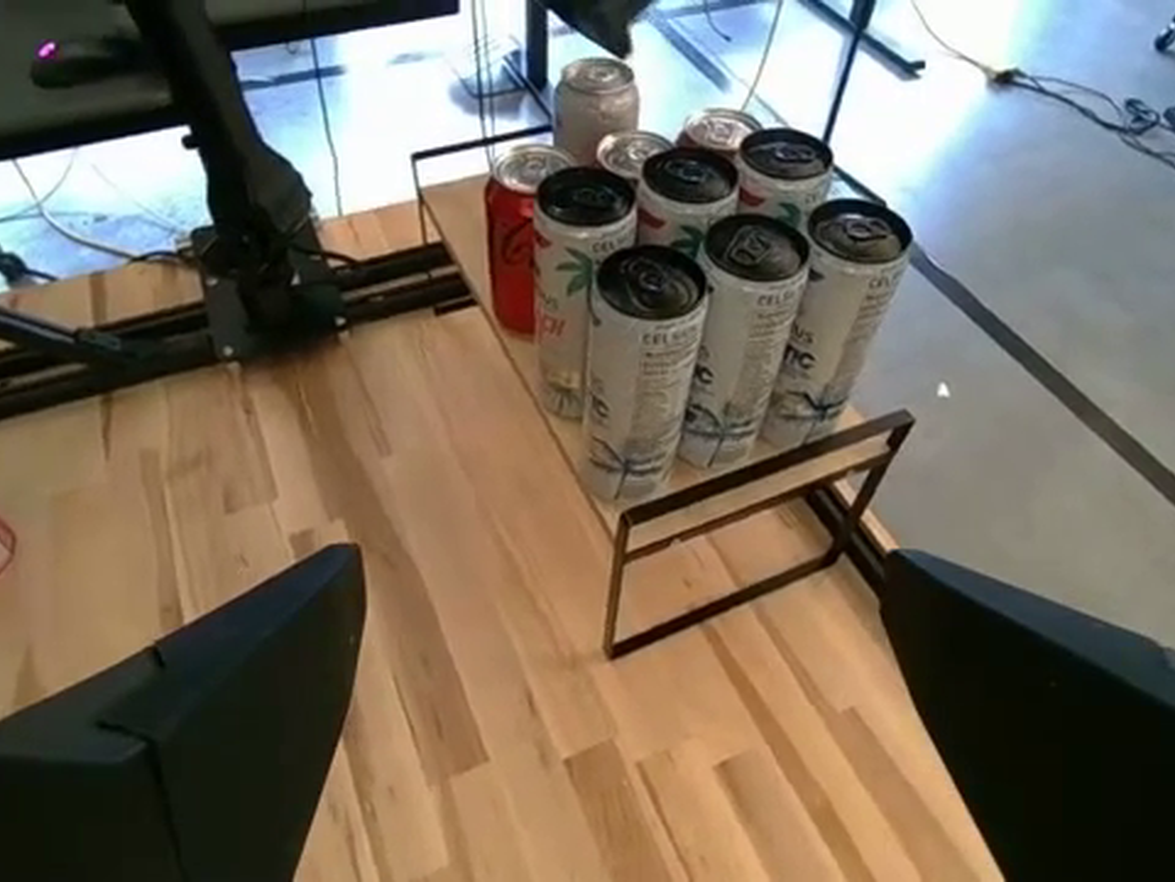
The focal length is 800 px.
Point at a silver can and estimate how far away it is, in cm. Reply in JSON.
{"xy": [593, 96], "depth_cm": 59.6}
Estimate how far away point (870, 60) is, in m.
3.065
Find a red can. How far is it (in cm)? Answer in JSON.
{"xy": [507, 207], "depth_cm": 50.6}
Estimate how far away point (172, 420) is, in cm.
71.4
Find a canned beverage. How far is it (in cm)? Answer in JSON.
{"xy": [860, 233], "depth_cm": 41.7}
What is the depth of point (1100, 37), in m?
3.203
